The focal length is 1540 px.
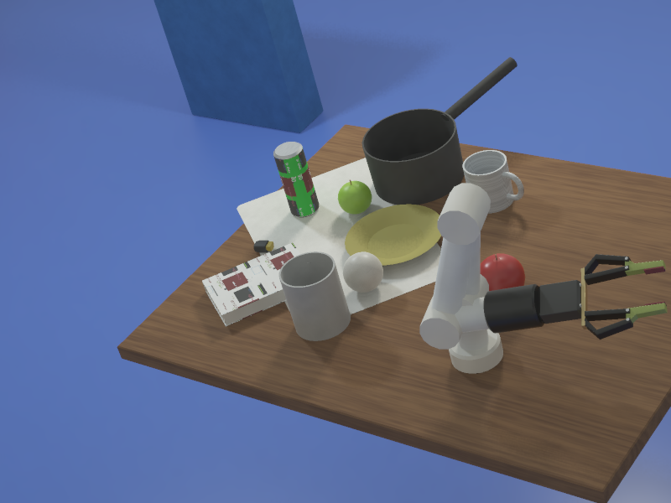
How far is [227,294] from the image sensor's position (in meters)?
2.592

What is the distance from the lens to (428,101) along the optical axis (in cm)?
427.1

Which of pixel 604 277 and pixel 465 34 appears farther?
pixel 465 34

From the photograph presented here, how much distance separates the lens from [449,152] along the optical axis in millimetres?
2690

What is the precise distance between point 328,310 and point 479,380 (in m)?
0.282

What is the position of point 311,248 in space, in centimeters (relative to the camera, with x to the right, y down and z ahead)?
(-4.2, -0.5, 268.7)

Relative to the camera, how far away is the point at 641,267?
85.61 inches

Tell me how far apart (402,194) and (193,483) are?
89.2cm

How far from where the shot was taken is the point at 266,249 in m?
2.704

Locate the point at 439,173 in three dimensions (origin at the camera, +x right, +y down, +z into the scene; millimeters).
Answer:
(182, -137, 2693)

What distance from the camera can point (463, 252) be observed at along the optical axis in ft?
7.191

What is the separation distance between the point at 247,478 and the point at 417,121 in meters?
0.880

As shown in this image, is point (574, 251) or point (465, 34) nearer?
point (574, 251)

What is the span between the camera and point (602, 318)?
7.114 feet

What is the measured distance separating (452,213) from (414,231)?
0.502 meters

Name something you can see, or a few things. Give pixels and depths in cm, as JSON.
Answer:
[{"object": "can", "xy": [296, 178], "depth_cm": 271.8}, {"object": "plug", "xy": [263, 246], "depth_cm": 270.1}]

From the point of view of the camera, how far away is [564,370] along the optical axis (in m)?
2.284
